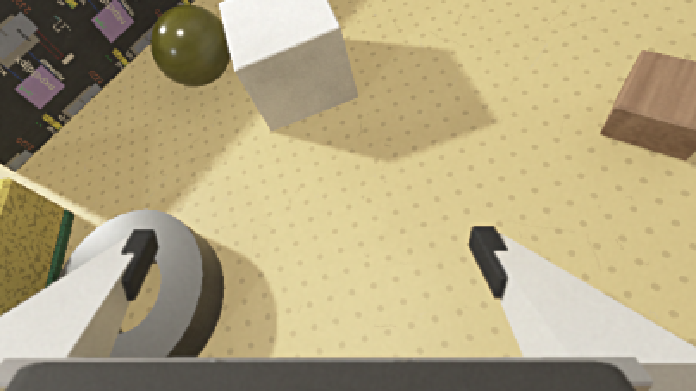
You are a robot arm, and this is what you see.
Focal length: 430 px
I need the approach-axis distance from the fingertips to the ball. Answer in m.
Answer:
0.096m
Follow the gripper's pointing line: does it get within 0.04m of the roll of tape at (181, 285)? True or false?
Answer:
false
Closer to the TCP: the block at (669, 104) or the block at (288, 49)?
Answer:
the block at (288, 49)
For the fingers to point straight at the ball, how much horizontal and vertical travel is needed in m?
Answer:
left 0.056m; up 0.034m
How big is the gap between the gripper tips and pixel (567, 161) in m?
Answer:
0.101m
